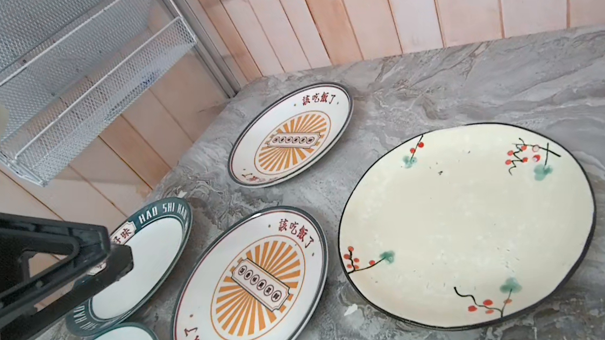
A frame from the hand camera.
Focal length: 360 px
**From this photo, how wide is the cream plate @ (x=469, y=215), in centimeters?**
19.3

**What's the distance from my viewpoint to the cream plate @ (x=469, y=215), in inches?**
11.8

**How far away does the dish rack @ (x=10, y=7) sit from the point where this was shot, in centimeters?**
44.9

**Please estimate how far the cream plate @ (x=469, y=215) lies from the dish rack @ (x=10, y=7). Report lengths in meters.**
0.582

